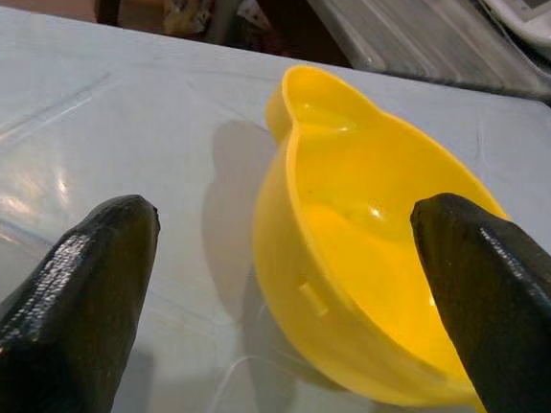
How far is the point at (542,7) from where the picture was taken?
Answer: It's 0.525 meters away.
what is distance between the point at (450,115) and the point at (542,7)
Answer: Roughly 0.373 meters.
Report the depth value at the point at (7,254).
Answer: Its depth is about 0.115 meters.
Where along the depth axis is the point at (151,109), counting from the camera?
Answer: Roughly 0.168 meters.
is the point at (529,143) closer than 0.5 meters to the camera
Yes or no?
Answer: yes
Find the distance between the point at (275,341) and the camera.
Answer: Maybe 0.138 meters.
How far off is the point at (450,115) from whoever took this picture?
Answer: Approximately 0.307 meters.
